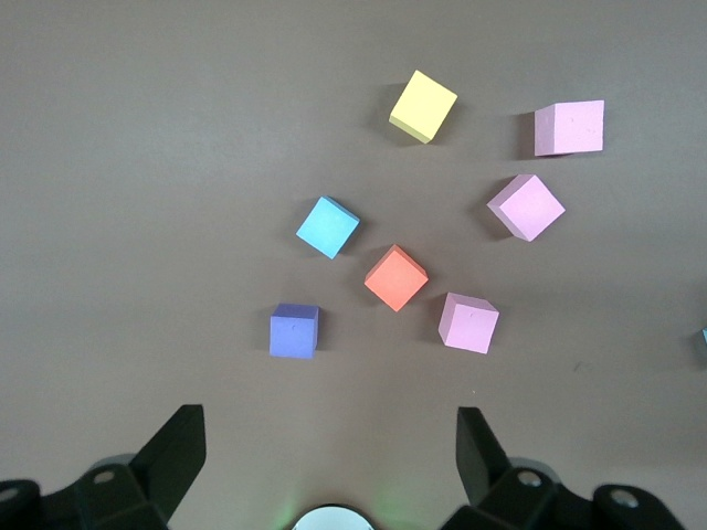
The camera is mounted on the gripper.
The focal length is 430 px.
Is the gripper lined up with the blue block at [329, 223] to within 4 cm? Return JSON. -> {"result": false}
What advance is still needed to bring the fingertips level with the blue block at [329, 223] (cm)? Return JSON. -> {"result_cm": 40.6}
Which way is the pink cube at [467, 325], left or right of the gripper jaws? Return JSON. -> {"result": "right"}
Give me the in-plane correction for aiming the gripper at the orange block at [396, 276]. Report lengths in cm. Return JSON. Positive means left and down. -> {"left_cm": -6.1, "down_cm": -1.7}
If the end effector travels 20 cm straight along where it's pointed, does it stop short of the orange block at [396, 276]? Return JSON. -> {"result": true}
